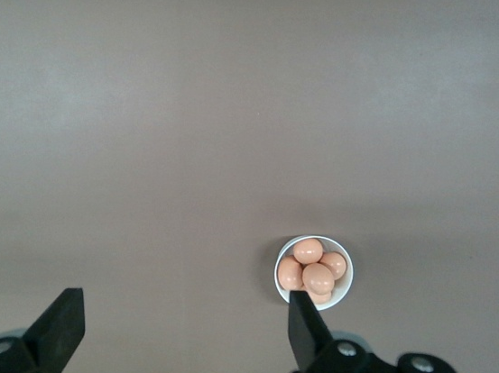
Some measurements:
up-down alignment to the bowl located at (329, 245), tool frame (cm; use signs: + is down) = 10
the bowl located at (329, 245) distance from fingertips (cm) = 43
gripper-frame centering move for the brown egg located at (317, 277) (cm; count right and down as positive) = [16, 13]
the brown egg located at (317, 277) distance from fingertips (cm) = 38
